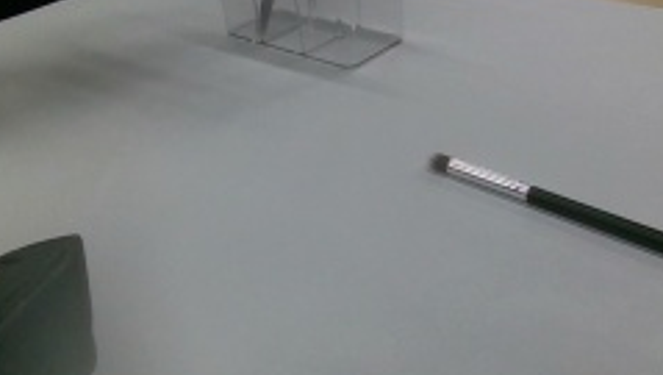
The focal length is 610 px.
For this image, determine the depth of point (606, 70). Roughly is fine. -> Approximately 0.35m.
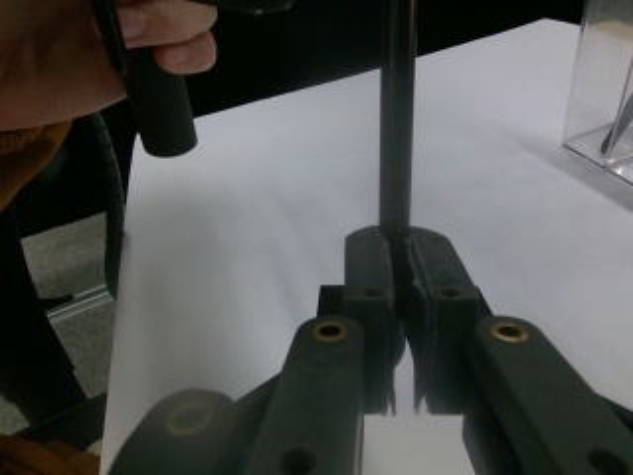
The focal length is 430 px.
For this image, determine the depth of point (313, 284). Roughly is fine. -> Approximately 0.24m.
